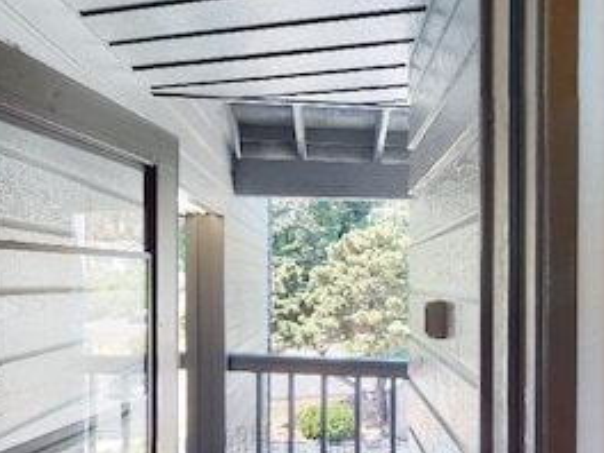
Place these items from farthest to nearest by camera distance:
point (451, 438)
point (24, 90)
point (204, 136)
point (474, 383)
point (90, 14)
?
1. point (204, 136)
2. point (90, 14)
3. point (24, 90)
4. point (451, 438)
5. point (474, 383)

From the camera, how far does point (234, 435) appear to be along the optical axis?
4.32 m

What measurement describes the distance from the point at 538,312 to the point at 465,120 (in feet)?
1.47

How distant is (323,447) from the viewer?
3.80 metres

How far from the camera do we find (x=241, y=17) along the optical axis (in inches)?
67.4

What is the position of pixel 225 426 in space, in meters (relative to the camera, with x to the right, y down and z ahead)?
(-0.47, 1.33, 3.88)

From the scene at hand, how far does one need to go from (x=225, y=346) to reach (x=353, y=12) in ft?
9.57

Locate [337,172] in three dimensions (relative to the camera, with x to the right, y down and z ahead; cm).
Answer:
(32, -41, 471)

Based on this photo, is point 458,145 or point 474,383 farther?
point 458,145

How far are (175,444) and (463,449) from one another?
1.38 m

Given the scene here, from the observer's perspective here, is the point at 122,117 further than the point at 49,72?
Yes

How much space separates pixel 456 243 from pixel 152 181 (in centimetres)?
125

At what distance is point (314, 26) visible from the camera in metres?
1.71

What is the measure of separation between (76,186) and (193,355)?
8.02 ft

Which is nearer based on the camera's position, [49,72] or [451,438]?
[451,438]

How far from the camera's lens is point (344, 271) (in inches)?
360

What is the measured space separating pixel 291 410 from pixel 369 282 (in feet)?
17.5

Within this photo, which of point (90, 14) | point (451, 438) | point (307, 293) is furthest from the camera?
point (307, 293)

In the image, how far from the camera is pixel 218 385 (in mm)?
3924

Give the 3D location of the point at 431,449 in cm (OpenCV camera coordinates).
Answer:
(29, 50, 123)

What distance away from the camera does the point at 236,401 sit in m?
4.49

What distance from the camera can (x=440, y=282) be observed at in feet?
3.86

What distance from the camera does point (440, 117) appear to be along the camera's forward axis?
1.22 metres
